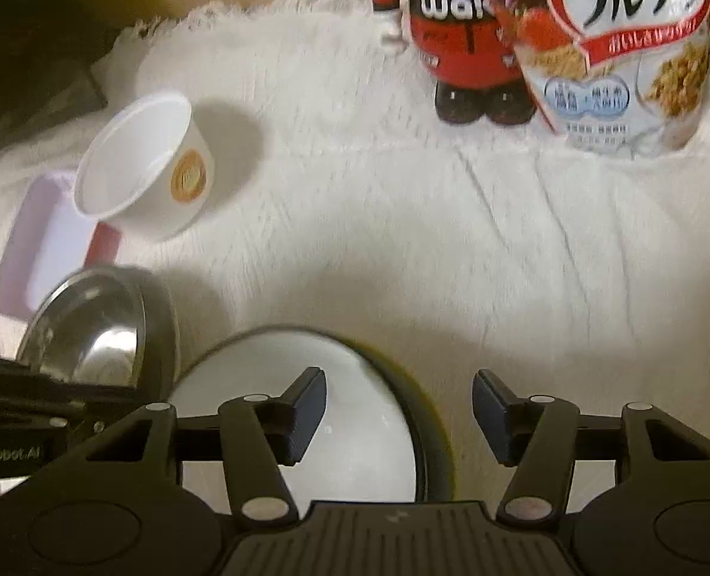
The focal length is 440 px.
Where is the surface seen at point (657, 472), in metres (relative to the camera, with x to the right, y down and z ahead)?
(0.047, 0.030, 0.054)

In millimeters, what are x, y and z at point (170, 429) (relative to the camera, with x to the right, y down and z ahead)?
(-36, 27, 77)

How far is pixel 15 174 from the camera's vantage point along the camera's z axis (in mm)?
502

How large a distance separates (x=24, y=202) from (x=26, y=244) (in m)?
0.046

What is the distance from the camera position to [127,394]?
0.720ft

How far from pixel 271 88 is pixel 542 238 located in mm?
292

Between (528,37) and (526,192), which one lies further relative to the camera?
(526,192)

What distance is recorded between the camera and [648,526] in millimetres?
44

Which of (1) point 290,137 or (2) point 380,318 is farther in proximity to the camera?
(1) point 290,137

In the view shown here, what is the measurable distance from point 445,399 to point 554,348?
0.070m

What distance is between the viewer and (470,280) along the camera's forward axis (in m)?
0.278

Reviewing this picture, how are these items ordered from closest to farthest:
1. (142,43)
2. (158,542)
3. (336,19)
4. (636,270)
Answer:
(158,542), (636,270), (336,19), (142,43)

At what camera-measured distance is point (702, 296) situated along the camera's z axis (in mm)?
215

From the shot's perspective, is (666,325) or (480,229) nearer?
(666,325)

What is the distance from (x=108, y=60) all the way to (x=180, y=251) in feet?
0.965

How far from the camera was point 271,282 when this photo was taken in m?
0.325

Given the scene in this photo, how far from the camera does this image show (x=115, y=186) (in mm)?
403

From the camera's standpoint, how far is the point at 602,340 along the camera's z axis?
0.231 meters

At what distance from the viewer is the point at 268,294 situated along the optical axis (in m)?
0.321

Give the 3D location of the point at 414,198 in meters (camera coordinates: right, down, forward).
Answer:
(0.044, -0.066, 0.324)

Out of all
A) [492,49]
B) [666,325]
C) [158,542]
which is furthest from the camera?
[492,49]

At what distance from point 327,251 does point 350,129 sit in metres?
0.128
